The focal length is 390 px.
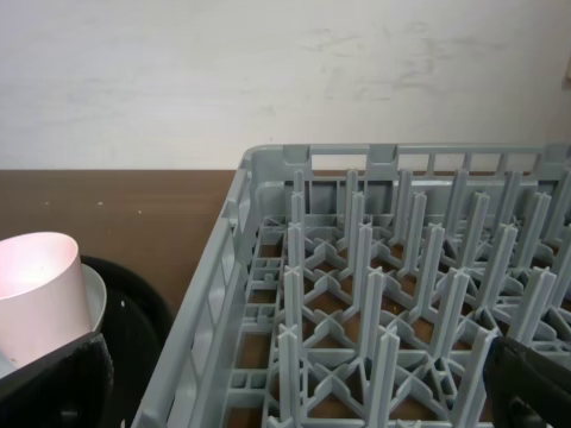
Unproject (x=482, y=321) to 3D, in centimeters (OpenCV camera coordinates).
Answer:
(16.1, 8.8, 31.1)

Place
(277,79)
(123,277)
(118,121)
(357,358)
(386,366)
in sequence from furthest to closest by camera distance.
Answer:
(118,121)
(277,79)
(123,277)
(357,358)
(386,366)

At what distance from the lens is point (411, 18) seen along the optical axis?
1.655ft

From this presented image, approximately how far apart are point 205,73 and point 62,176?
29.8 cm

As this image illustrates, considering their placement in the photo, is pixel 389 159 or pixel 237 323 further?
pixel 389 159

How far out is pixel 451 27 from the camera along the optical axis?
50.5 cm

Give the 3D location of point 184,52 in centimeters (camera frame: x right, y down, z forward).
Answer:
(-14.4, -23.1, 55.2)

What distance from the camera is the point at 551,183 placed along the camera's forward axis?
0.431 m

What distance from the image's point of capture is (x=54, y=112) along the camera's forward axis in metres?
0.615

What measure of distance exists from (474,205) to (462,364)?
0.138m

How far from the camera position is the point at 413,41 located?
0.518 metres

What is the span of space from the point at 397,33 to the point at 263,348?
441 millimetres

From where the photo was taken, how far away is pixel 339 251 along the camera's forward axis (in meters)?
0.408

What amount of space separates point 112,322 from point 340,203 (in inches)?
10.65

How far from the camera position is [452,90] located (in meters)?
0.544

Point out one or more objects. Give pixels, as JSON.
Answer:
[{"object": "pink cup", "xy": [23, 291]}]

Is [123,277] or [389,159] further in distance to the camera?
[389,159]

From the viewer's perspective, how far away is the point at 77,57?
56.9cm
